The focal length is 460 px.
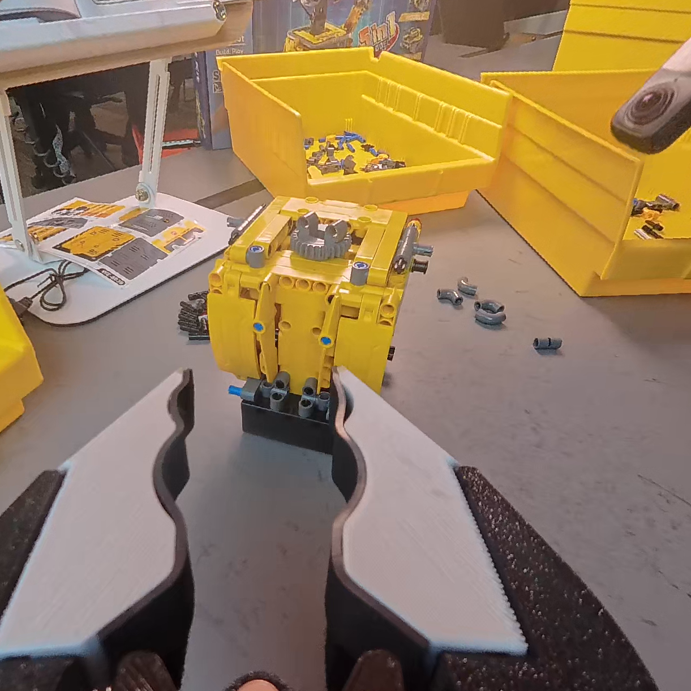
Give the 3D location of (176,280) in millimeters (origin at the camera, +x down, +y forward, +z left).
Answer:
(-51, 389, 150)

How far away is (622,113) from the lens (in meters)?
0.40

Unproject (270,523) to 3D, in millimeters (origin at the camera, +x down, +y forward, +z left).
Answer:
(92, 214, 39)

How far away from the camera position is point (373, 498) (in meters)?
0.09

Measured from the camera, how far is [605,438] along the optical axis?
0.29m

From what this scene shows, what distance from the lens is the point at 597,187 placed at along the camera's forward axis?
397mm

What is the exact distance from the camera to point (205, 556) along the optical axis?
19.4cm

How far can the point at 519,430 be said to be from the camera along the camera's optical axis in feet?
0.94

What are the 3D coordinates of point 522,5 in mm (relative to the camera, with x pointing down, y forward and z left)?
(-573, 989, -288)

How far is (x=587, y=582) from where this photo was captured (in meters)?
0.21

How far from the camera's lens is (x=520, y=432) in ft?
0.94

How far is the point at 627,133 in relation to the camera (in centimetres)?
39.1
